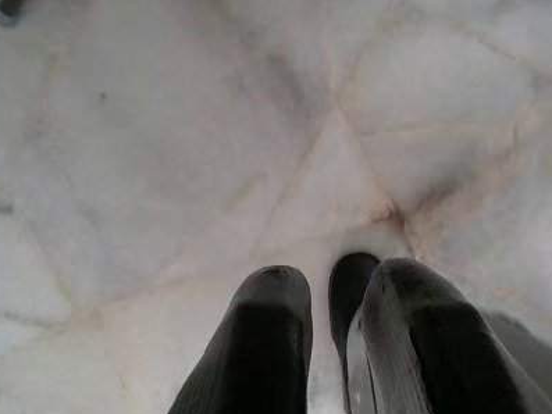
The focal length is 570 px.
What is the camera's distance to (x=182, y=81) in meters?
0.648

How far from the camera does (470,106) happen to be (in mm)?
621

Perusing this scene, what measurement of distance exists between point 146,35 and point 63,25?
96 mm

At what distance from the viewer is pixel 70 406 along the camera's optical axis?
2.141ft

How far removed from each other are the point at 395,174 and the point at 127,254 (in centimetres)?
31.3

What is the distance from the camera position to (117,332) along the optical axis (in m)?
0.648

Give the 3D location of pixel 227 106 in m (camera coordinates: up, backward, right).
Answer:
(0.110, -0.642, -0.053)

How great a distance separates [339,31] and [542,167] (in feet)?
0.874

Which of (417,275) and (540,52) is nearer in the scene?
(417,275)

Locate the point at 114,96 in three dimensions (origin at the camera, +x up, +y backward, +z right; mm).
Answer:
(122, -655, -180)

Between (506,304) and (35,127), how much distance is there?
563mm

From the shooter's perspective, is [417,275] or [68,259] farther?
[68,259]

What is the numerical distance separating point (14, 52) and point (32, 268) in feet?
0.809

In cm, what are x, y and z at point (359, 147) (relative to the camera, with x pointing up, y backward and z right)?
(6.4, -62.9, 9.2)

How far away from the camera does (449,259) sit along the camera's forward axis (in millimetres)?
616

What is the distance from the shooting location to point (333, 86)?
0.633m

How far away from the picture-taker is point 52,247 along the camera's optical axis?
2.162ft

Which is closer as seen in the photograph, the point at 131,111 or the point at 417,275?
the point at 417,275

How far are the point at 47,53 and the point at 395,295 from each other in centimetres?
67.0

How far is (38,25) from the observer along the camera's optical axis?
0.665m

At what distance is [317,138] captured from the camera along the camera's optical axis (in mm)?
633
